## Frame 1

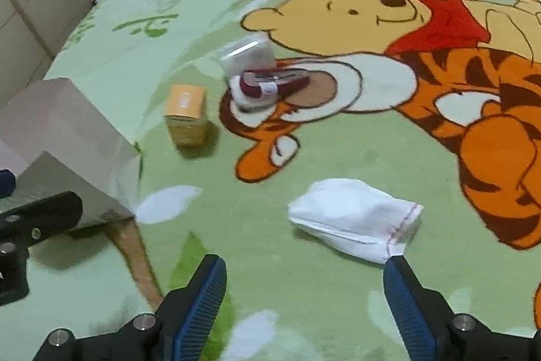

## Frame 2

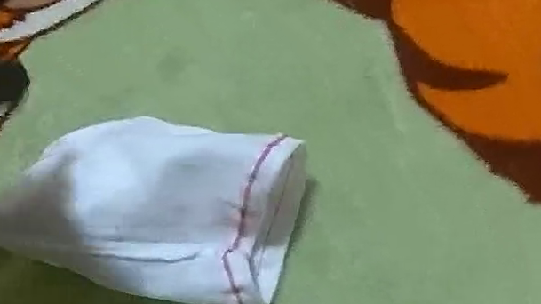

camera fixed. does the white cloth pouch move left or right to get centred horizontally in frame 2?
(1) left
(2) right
2
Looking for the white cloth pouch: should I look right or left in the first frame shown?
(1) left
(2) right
2
